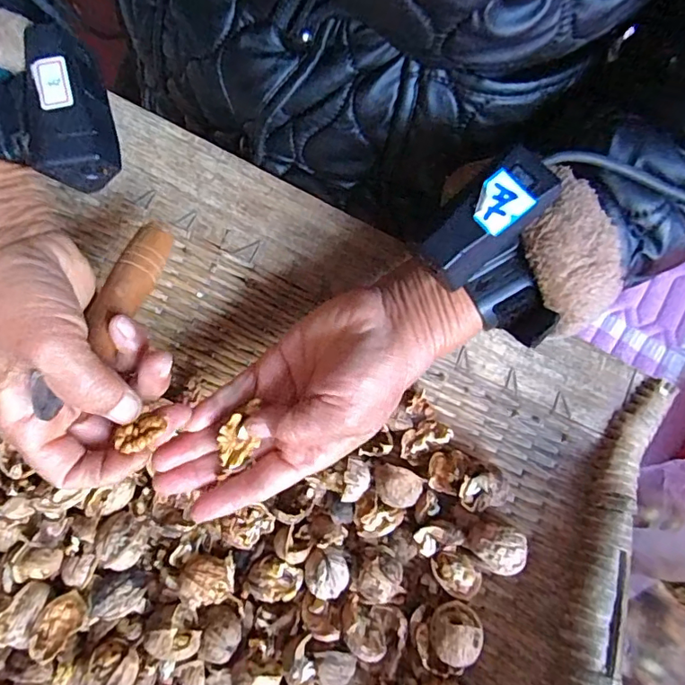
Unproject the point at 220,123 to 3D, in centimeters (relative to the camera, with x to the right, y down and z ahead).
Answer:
(-8.3, -14.8, 33.7)

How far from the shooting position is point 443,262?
0.758 ft

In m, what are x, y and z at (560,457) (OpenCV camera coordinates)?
(0.145, 0.076, 0.353)

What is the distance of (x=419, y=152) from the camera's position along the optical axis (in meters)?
0.304

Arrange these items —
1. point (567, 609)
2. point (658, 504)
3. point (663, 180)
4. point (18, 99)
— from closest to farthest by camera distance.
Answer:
1. point (18, 99)
2. point (663, 180)
3. point (567, 609)
4. point (658, 504)

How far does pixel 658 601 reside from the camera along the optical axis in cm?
37.2

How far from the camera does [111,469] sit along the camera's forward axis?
0.240m

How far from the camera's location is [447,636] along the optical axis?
0.324m

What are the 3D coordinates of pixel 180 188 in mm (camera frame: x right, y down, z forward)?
(-102, -97, 314)

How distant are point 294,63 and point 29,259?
171 mm

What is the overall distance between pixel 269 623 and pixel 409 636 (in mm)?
91

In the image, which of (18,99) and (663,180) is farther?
(663,180)

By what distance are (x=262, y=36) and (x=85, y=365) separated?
0.198m

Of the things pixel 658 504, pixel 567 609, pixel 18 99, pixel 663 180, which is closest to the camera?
pixel 18 99

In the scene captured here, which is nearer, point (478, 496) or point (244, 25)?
point (244, 25)

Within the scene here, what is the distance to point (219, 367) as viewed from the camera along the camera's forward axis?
0.342m

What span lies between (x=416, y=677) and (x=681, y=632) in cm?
17.7

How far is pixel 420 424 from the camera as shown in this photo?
0.349 m

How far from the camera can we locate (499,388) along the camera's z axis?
348 mm

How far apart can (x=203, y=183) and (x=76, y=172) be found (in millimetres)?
103

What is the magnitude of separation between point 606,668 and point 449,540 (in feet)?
0.338

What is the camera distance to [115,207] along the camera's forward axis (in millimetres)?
313

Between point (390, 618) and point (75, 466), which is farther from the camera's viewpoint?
point (390, 618)
